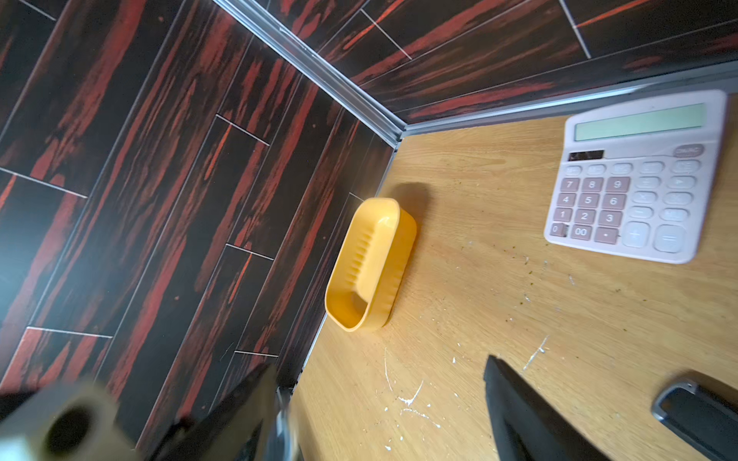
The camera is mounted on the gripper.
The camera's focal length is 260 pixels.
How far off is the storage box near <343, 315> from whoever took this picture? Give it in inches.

20.4 inches

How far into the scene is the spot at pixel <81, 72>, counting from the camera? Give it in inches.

16.5 inches

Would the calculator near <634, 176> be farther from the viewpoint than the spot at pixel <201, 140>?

no

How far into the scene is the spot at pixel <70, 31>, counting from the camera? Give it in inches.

16.0 inches

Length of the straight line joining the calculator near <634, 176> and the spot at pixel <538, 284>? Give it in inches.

5.5 inches

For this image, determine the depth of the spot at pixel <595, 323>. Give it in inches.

10.2 inches

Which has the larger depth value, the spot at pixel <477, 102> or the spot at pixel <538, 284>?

the spot at pixel <477, 102>

